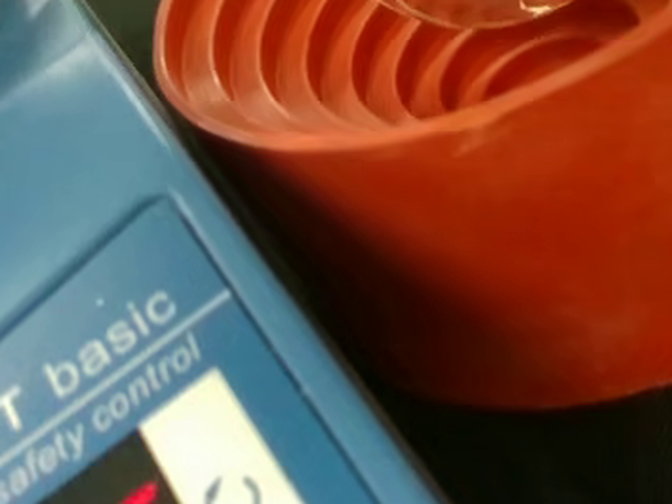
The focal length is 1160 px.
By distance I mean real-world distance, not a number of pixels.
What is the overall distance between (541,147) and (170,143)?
0.04m

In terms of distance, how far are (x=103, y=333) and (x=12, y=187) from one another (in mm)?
22

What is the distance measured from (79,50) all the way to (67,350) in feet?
0.13

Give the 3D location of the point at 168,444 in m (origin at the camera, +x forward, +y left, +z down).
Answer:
(0.100, 0.014, 0.016)

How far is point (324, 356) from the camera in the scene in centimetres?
9.9

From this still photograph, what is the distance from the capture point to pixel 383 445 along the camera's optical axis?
0.09 meters

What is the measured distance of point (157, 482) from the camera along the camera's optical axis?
0.10m

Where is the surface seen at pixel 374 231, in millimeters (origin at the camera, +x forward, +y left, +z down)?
(131, -4, -2)

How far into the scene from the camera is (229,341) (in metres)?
0.10

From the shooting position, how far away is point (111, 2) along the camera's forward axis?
0.29 metres

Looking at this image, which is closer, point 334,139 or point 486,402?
point 334,139

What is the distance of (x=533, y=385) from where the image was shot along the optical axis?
145 millimetres

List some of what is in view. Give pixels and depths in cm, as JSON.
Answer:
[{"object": "red ribbed stand", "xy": [596, 172], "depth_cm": 12.0}]

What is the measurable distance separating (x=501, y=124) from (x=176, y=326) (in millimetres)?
38

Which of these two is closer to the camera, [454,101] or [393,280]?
[393,280]

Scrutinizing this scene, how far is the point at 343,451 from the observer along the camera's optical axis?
0.10 metres

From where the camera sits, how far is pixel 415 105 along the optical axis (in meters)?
0.16
